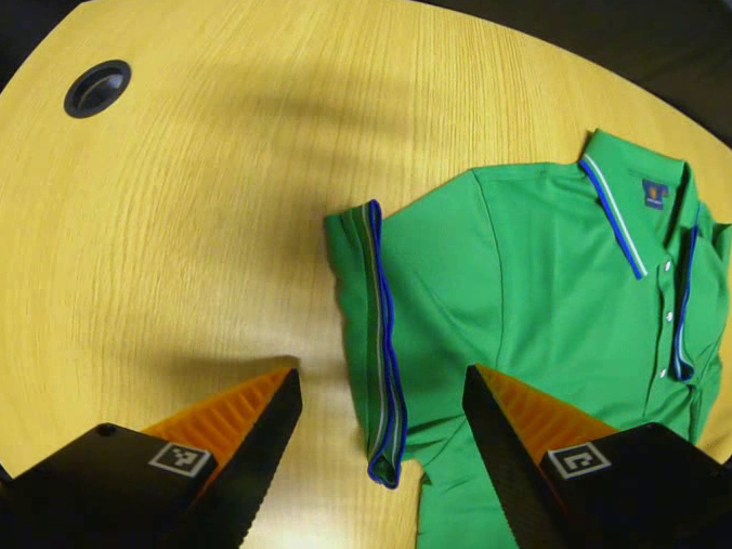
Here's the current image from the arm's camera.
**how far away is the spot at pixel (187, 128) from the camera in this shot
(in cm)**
Close to 15.2 cm.

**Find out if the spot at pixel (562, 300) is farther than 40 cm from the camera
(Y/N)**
N

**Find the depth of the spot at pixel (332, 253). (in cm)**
That's 16.4 cm.

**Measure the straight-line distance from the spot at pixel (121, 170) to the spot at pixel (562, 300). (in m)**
Around 0.268 m, point to point.

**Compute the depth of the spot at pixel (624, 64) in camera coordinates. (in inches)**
It's 7.5 in away.

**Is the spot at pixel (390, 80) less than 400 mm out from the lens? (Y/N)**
Y

